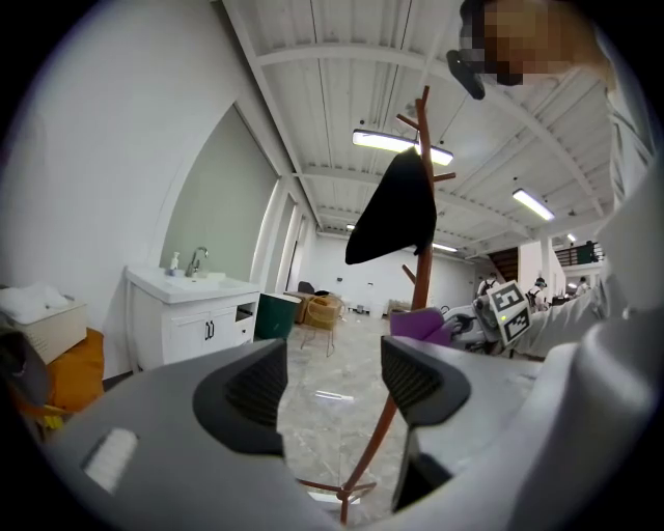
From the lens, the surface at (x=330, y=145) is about 197 centimeters away.
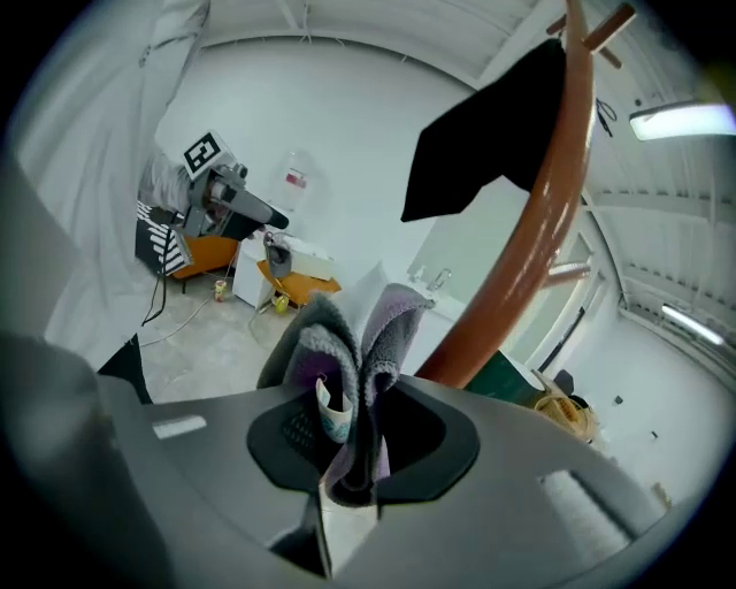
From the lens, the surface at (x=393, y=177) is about 127 centimeters away.
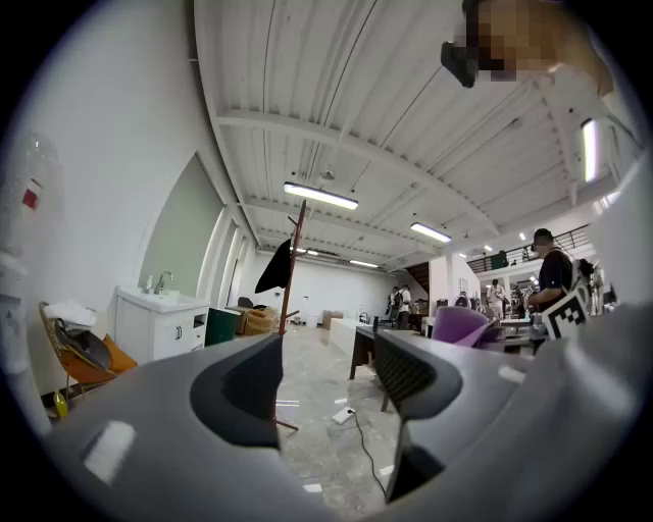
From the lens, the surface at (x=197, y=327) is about 130 centimeters away.
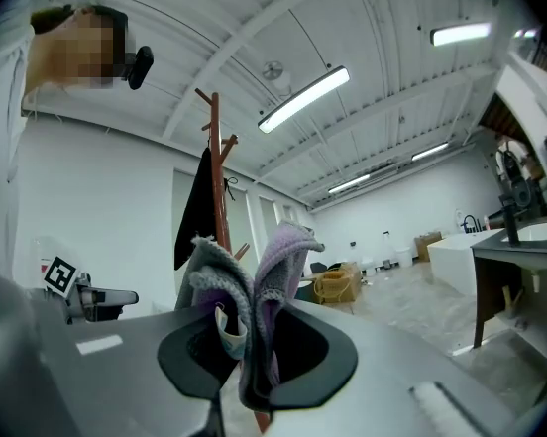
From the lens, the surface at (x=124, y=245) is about 100 centimeters away.
